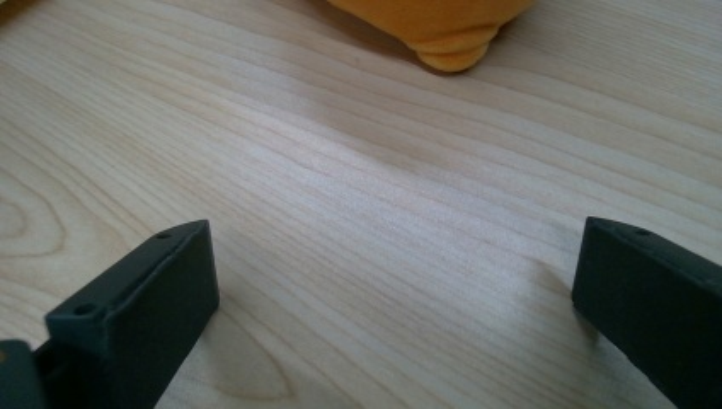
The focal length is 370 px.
### What's the z-distance of point <532, 305> from the camera?
[A] 52 cm [B] 17 cm [C] 10 cm [D] 30 cm
[C] 10 cm

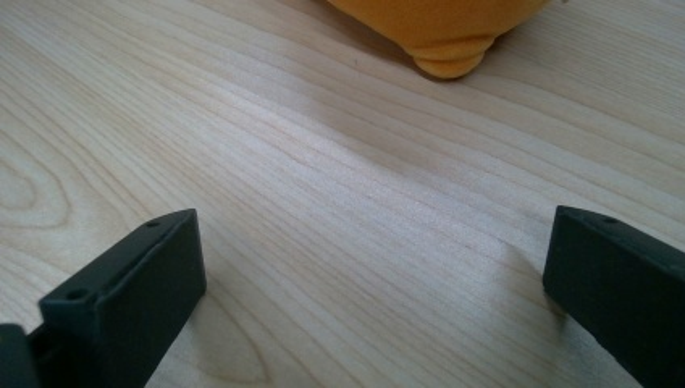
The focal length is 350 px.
### What's the z-distance of point <454, 261> from the camera?
[A] 4 cm [B] 10 cm [C] 6 cm
[B] 10 cm

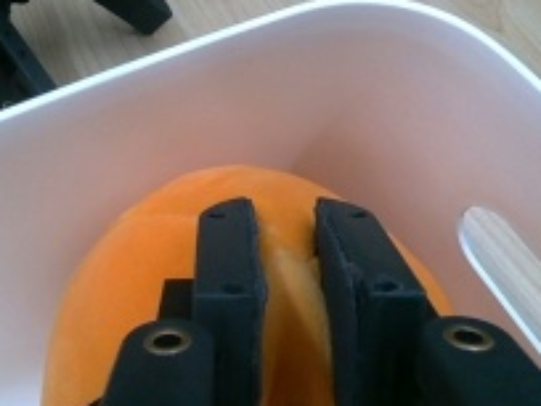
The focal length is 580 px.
### What's the z-distance of point <293, 258> from the camera?
[A] 10 cm [B] 5 cm
[A] 10 cm

